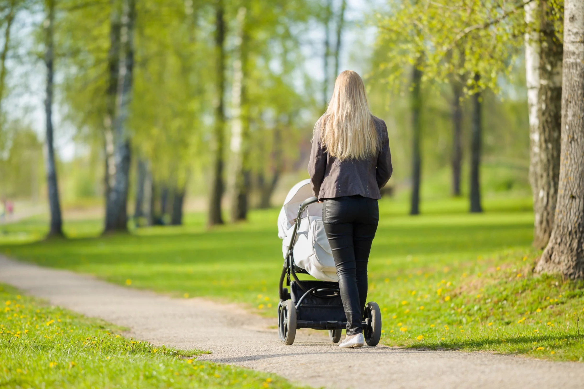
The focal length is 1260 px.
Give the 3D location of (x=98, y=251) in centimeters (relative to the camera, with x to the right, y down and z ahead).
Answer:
(-567, 166, 3684)

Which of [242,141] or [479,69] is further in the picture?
[242,141]

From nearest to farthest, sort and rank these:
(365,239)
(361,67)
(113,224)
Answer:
(365,239), (113,224), (361,67)

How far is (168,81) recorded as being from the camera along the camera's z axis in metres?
47.8

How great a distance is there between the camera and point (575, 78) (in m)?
13.9

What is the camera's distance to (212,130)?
160ft

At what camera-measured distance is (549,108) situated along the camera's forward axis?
1779cm

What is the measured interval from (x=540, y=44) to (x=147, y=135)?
93.1ft

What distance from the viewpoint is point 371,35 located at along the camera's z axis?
72.3ft

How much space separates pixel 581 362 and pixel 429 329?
457 centimetres

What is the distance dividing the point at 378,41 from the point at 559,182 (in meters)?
6.42

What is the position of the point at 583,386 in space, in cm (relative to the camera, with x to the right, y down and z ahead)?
(178, 118, 768)

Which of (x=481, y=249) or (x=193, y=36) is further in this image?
(x=193, y=36)

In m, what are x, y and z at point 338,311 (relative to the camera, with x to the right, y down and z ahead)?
(0.43, 1.08, 11.63)

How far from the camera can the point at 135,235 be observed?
45837 mm

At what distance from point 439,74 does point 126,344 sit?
991 centimetres

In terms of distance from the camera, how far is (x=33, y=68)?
4036 centimetres

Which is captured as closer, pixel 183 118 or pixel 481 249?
pixel 481 249

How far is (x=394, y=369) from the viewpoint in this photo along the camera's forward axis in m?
8.69

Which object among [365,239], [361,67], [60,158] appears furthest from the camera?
[361,67]

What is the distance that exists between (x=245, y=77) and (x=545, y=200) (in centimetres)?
3183

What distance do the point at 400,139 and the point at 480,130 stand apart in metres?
11.6

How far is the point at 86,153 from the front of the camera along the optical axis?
52097 mm
